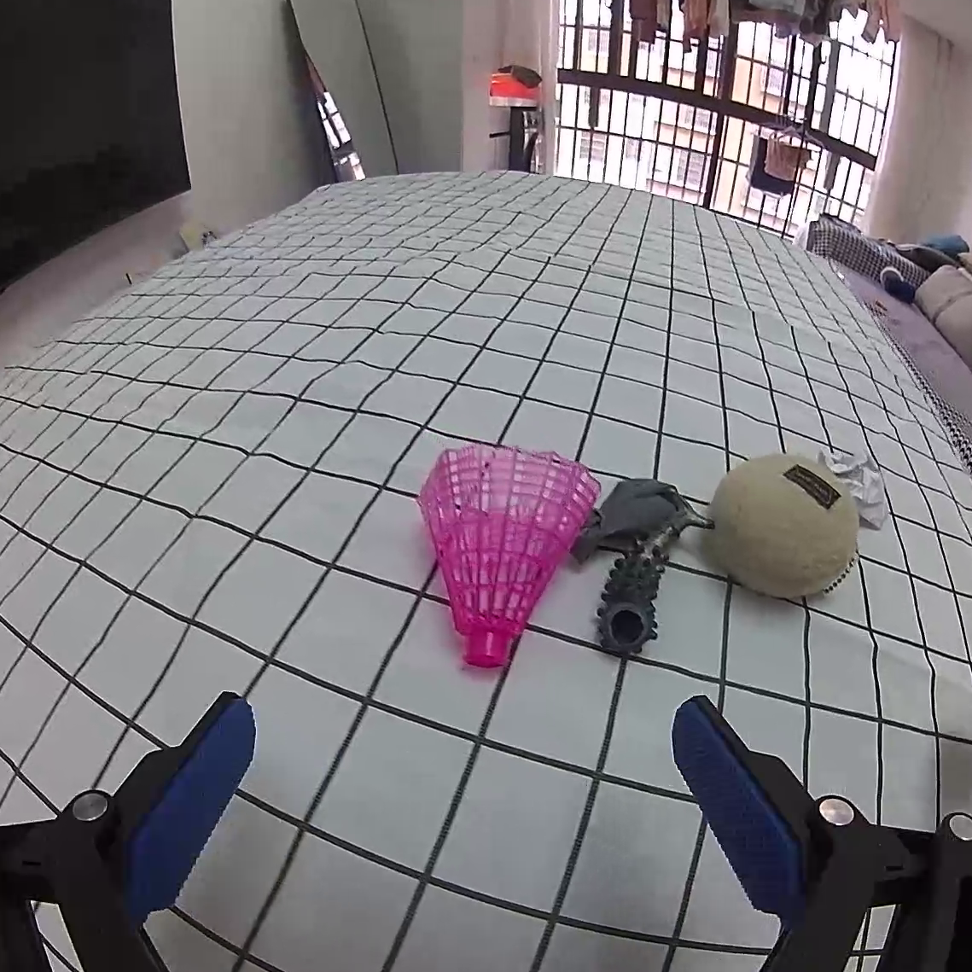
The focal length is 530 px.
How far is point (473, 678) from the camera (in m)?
0.174
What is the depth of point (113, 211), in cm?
88.5
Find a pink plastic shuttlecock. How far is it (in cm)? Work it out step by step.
Position in the image: (504, 514)
Edge pixels: (419, 504), (550, 578)
Span in pixels = √((550 − 419)² + (578 − 504)²) = 150 px
Actual span ≈ 5.3 cm
Depth = focal length × actual span ÷ span in pixels = 530 × 5.3 ÷ 150 = 18.7 cm
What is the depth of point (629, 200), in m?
0.692
